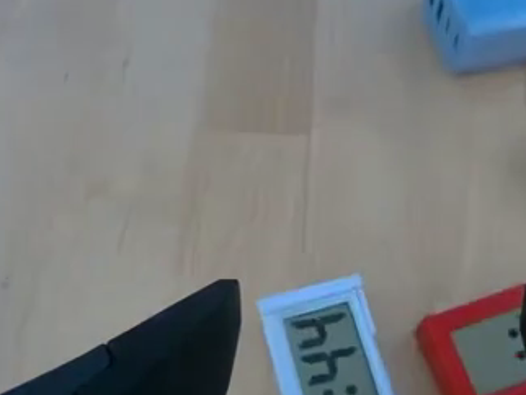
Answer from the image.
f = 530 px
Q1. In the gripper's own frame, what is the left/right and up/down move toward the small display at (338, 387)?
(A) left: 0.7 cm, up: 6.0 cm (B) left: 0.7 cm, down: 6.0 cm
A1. B

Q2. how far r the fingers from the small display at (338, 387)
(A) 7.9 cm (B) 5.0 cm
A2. A

